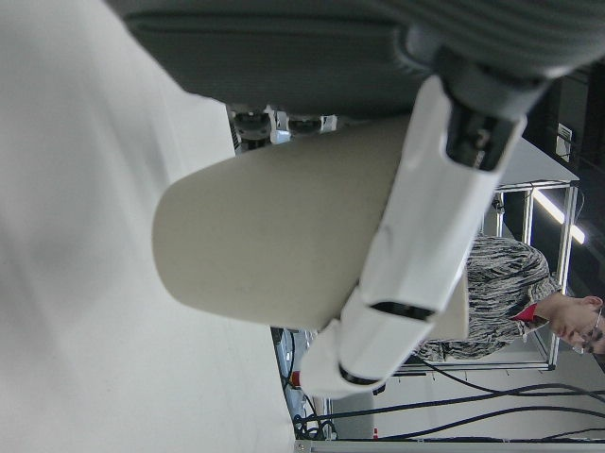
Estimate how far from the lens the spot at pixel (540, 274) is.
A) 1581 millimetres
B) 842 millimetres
A) 1581 millimetres
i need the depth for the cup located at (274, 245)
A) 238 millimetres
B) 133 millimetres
B) 133 millimetres
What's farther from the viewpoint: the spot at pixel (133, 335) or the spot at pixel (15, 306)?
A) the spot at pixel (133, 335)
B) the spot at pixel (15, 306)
A) the spot at pixel (133, 335)
